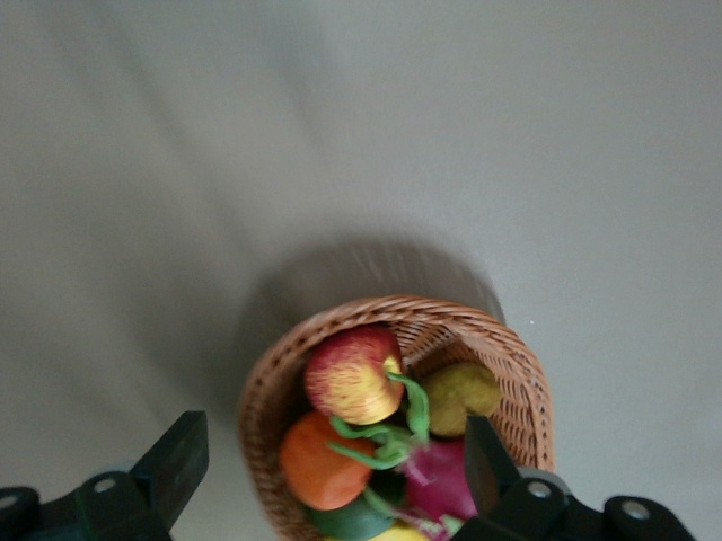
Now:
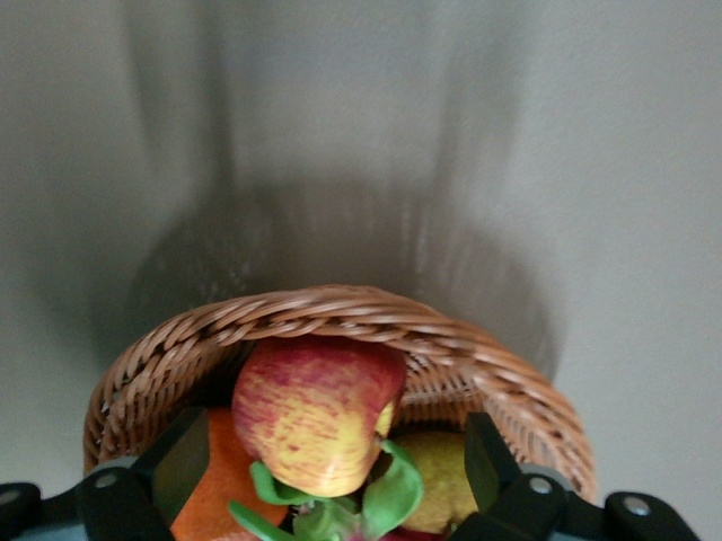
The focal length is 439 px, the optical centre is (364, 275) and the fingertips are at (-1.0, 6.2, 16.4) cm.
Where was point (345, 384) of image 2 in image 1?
[354, 353]
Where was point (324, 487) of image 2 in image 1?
[369, 411]
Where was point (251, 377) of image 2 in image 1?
[307, 374]
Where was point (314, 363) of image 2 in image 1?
[334, 350]
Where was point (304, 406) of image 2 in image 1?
[338, 373]
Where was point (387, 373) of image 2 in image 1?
[375, 339]
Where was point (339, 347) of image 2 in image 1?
[343, 337]
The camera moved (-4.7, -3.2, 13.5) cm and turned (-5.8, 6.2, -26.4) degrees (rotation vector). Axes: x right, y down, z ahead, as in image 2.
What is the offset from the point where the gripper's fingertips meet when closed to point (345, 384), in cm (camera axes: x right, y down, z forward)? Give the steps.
Match in image 1: (354, 353)
Lens distortion: small
With the camera's turn undone = (354, 353) rotated by (5.8, -6.2, 26.4) degrees = (284, 287)
Shift in y = 287 − 384 = -97 px
Pixels from centre = 287 − 275 = 12 px
Depth = (focal length × move down − pixels from centre × move ahead) ÷ shift = (439 × (-3.2) − 12 × 13.5) ÷ (-97) = (-1404.8 − 162) ÷ (-97) = -1566.8 ÷ (-97) = 16.2 cm
Right of the camera = (x − centre x) × depth ÷ focal length = (345 − 364) × 16.2 ÷ 439 = -0.7 cm
Down from the camera = (y − centre y) × depth ÷ focal length = (384 − 275) × 16.2 ÷ 439 = 4.0 cm
Offset = (right, down, depth) − fingertips = (-0.7, 4.0, 16.2) − (-1.0, 6.2, 16.4) = (0.3, -2.2, -0.2) cm
Between the fingers? no
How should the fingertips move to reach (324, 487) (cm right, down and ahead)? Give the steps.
Match in image 1: (369, 411)
Lens distortion: small
With the camera's turn undone = (369, 411) rotated by (5.8, -6.2, 26.4) degrees = (273, 344)
Shift in y = 344 − 487 = -143 px
Pixels from centre = 344 − 275 = 69 px
Depth = (focal length × move down − pixels from centre × move ahead) ÷ shift = (439 × (-3.2) − 69 × 13.5) ÷ (-143) = (-1404.8 − 931.5) ÷ (-143) = -2336.3 ÷ (-143) = 16.3 cm
Right of the camera = (x − centre x) × depth ÷ focal length = (324 − 364) × 16.3 ÷ 439 = -1.5 cm
Down from the camera = (y − centre y) × depth ÷ focal length = (487 − 275) × 16.3 ÷ 439 = 7.9 cm
Offset = (right, down, depth) − fingertips = (-1.5, 7.9, 16.3) − (-1.0, 6.2, 16.4) = (-0.5, 1.7, -0.1) cm
Between the fingers? maybe
